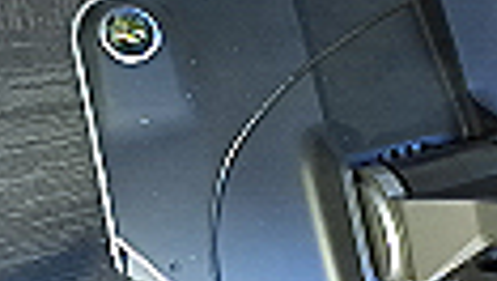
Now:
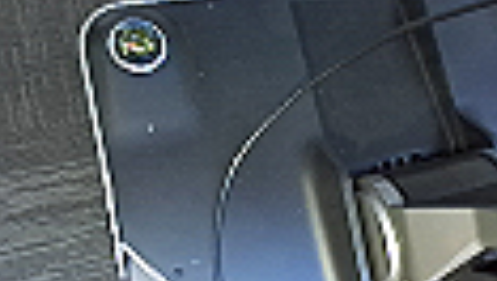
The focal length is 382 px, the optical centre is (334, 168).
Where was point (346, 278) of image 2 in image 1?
[347, 273]
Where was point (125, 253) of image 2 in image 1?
[121, 249]
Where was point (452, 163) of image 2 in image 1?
[462, 152]
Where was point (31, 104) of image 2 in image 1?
[42, 99]
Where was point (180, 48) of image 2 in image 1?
[173, 37]
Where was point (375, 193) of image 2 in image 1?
[376, 185]
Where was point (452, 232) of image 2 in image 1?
[455, 226]
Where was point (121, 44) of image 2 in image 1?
[112, 34]
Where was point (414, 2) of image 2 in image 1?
out of view
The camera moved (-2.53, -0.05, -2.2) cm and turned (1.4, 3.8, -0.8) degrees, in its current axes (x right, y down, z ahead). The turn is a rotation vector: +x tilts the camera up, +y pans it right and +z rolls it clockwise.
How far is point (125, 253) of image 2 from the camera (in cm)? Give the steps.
Same point in image 1: (121, 249)
Lens distortion: small
Without the rotation = (121, 249) rotated by (-1.4, -3.8, 0.8) degrees = (84, 259)
Disparity in x = 84 - 125 = -41 px
Pixels from centre = 84 - 334 = -250 px
Depth = (focal length × move right - pixels from centre × move ahead) / disparity = (382 × (-2.53) - (-250) × (-2.2)) / (-41) = (-966.46 - 550) / (-41) = -1516.46 / (-41) = 37.0 cm
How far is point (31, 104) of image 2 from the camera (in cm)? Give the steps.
Same point in image 1: (42, 99)
Lens distortion: small
Without the rotation = (42, 99) rotated by (-1.4, -3.8, 0.8) degrees = (2, 101)
Disparity in x = 2 - 31 = -29 px
Pixels from centre = 2 - 334 = -332 px
Depth = (focal length × move right - pixels from centre × move ahead) / disparity = (382 × (-2.53) - (-332) × (-2.2)) / (-29) = (-966.46 - 730.4) / (-29) = -1696.86 / (-29) = 58.5 cm
